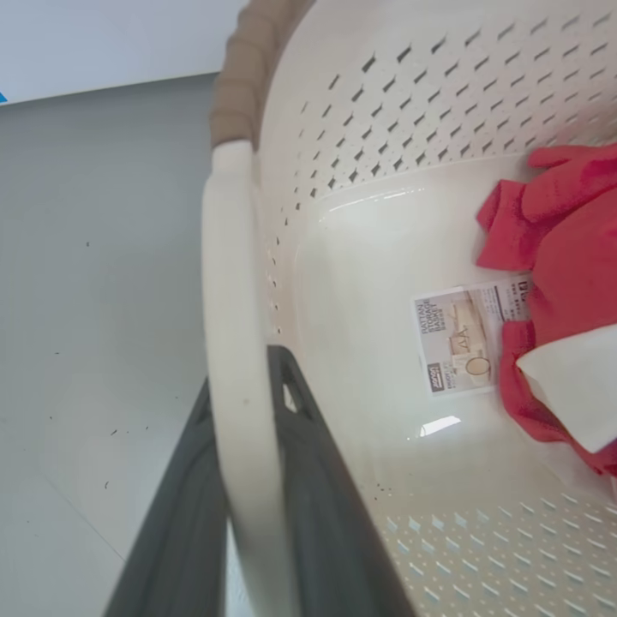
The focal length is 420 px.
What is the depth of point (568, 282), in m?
0.192
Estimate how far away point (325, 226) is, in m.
0.226
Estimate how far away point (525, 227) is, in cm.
21.7
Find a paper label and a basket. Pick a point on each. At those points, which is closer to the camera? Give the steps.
Paper label: pixel (464, 314), depth ≈ 22.5 cm
Basket: pixel (372, 127), depth ≈ 18.3 cm
Depths: 18.3 < 22.5
Answer: basket
